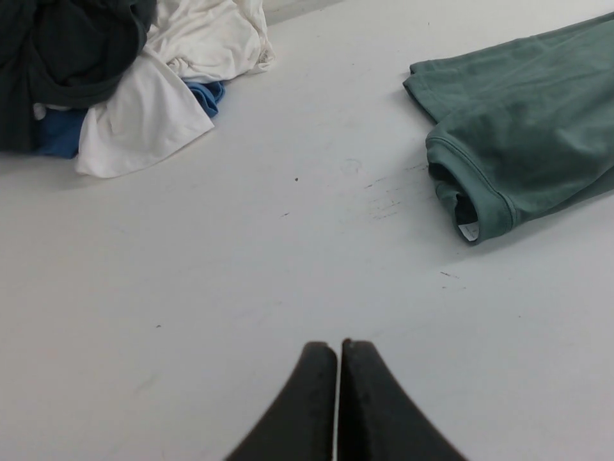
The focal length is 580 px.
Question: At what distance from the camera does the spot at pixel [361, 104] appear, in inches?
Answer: 23.6 in

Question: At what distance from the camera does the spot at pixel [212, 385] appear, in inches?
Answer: 15.8 in

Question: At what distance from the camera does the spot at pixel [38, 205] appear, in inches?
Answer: 23.2 in

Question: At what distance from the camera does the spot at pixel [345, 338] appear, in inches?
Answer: 16.0 in

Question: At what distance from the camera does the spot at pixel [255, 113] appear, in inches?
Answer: 24.8 in

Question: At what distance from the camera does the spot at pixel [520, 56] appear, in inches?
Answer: 23.2 in

